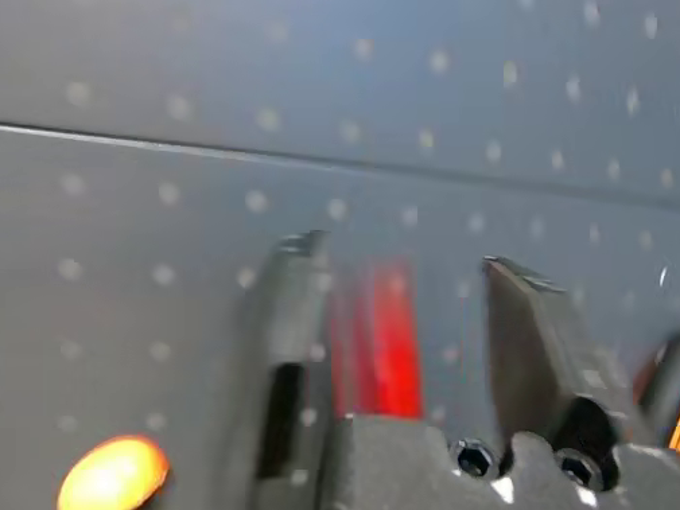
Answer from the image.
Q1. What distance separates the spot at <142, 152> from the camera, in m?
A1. around 0.149 meters

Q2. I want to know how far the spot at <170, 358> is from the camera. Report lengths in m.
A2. around 0.166 meters

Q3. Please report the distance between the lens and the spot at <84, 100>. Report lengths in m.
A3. around 0.143 meters

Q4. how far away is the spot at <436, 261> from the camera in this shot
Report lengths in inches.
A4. around 6.8 inches

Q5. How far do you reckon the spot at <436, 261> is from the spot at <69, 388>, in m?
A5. around 0.119 meters

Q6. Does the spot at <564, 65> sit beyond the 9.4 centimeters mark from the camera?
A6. yes

